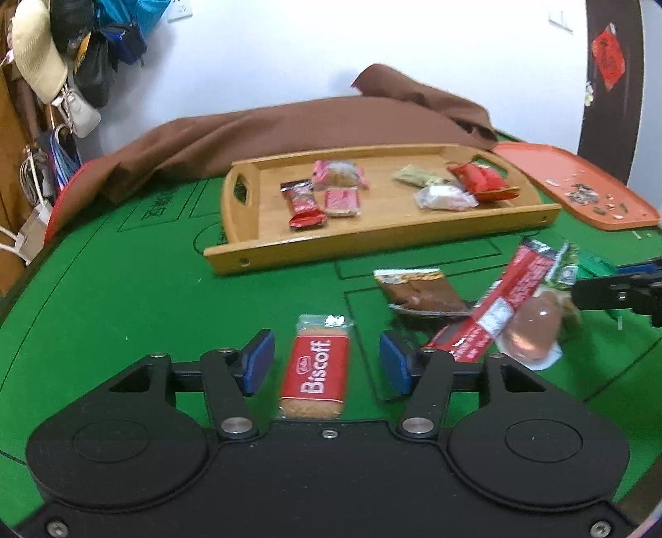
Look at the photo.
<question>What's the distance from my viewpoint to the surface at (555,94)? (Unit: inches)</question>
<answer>approx. 36.8 in</answer>
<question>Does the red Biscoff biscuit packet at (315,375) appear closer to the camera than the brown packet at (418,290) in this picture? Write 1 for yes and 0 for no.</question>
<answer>1</answer>
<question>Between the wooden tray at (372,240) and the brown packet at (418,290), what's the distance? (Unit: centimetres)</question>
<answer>approx. 7.1 cm</answer>
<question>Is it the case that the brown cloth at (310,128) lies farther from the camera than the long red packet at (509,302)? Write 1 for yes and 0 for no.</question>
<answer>1</answer>
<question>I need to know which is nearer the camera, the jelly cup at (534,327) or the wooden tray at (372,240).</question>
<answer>the jelly cup</answer>
